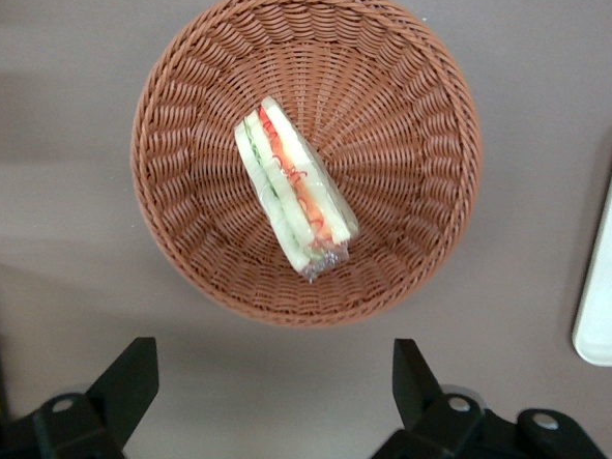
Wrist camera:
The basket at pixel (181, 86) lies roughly 25.4 centimetres from the fingertips.
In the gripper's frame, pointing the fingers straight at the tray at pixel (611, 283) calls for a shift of 32.7 centimetres right and 5.9 centimetres down.
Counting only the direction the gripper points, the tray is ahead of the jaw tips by 24.1 centimetres.
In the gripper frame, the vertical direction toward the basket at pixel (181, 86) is up.
